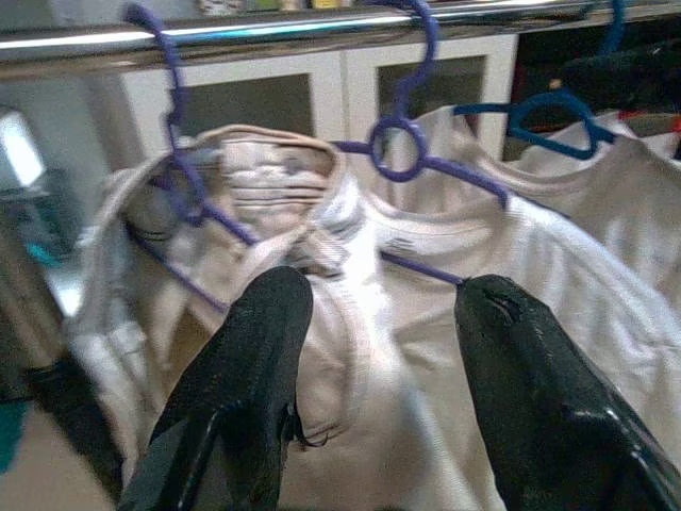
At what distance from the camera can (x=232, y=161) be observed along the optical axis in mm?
242

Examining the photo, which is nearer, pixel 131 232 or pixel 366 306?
pixel 366 306

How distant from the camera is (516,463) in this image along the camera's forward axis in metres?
0.071

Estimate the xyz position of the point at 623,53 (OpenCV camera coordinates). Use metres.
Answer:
(0.176, -0.127, 0.274)

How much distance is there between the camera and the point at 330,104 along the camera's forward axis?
0.790 m

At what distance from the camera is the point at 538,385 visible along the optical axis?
65mm

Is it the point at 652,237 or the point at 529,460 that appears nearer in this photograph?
the point at 529,460

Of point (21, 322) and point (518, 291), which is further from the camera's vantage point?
point (21, 322)

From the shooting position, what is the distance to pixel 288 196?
23.0cm

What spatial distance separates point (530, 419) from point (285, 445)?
42 millimetres

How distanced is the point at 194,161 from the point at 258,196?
4.6cm

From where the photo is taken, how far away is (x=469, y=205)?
10.92 inches

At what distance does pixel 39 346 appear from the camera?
233mm

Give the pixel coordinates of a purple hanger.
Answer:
[176, 148]

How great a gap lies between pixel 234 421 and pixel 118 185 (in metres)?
0.226

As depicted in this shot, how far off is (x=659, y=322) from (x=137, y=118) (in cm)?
72.5

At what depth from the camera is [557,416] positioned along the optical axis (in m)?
0.061

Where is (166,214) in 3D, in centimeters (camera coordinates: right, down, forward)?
(-10.7, -2.4, 26.2)
